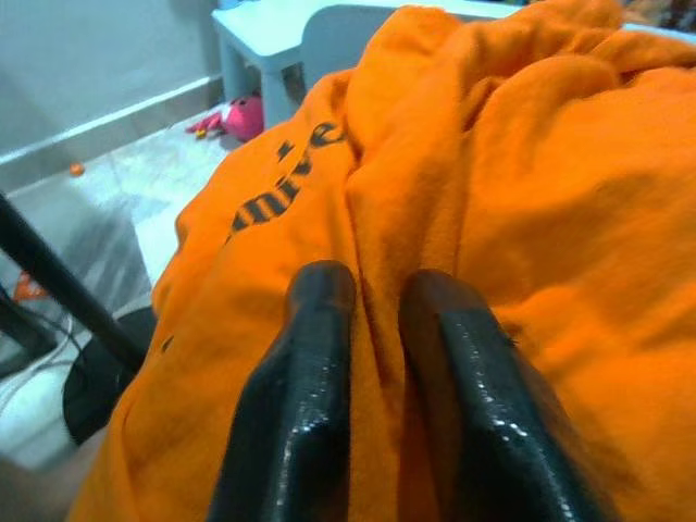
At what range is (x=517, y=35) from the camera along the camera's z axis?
0.483 feet

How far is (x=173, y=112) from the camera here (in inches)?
48.24

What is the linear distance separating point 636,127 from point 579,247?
0.04 metres

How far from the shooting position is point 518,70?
14.6 cm

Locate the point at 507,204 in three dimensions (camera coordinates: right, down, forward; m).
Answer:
(0.038, -0.013, 0.107)

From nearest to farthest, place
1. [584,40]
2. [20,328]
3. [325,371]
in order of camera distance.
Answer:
[325,371] → [584,40] → [20,328]

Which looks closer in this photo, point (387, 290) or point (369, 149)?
point (387, 290)

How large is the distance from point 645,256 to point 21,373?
1.03m

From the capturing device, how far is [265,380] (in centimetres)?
6.3

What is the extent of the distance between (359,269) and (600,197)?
0.06 metres

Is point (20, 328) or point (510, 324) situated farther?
point (20, 328)

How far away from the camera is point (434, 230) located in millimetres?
107

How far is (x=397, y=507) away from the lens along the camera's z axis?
81 mm

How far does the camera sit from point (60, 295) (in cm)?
56.1

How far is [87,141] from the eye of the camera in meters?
1.13

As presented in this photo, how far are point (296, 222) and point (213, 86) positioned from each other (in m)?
1.29

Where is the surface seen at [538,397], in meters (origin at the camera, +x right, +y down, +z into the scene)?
(0.026, 0.019, 0.061)
